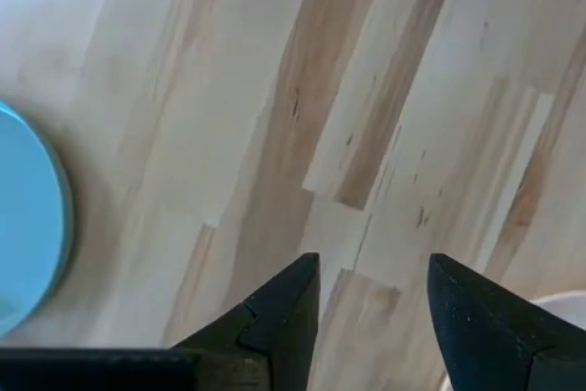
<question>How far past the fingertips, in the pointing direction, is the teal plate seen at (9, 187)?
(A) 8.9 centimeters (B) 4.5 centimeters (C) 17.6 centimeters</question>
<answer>C</answer>
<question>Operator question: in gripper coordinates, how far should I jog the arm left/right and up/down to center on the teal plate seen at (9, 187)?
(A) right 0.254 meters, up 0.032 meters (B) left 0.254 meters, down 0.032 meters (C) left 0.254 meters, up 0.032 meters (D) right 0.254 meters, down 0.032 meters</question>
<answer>B</answer>
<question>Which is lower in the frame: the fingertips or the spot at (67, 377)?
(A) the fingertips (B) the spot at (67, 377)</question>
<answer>B</answer>
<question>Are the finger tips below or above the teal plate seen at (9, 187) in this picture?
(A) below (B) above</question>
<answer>A</answer>
